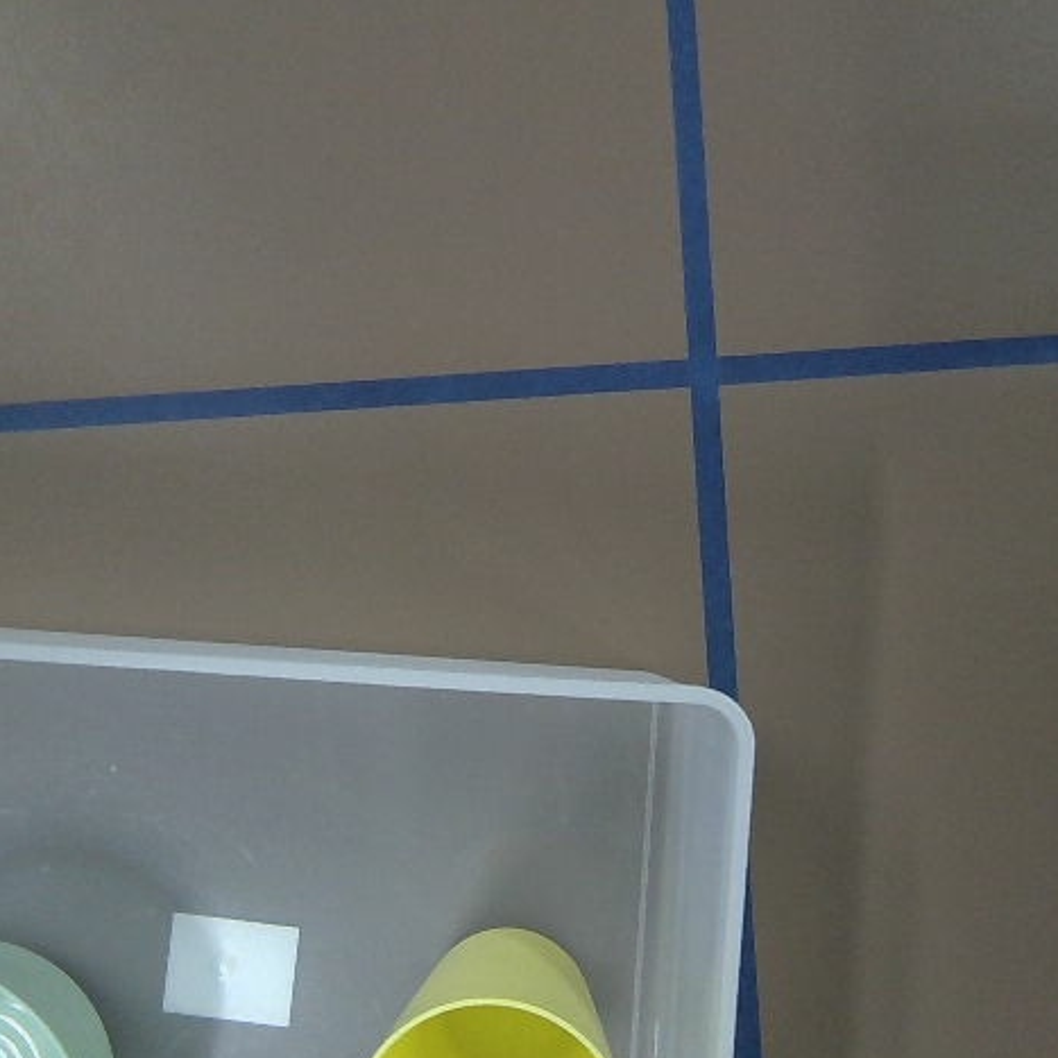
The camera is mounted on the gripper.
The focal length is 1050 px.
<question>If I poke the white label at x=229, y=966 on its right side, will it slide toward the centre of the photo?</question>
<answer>No.</answer>
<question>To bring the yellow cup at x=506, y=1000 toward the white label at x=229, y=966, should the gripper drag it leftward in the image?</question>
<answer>Yes.</answer>
